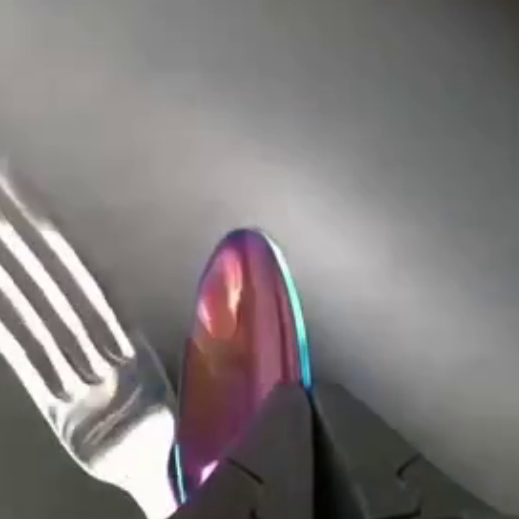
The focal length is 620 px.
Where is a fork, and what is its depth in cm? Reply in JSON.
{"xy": [105, 411], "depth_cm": 14.9}
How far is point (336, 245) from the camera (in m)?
0.150
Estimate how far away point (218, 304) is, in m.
0.133
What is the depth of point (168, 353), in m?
0.151
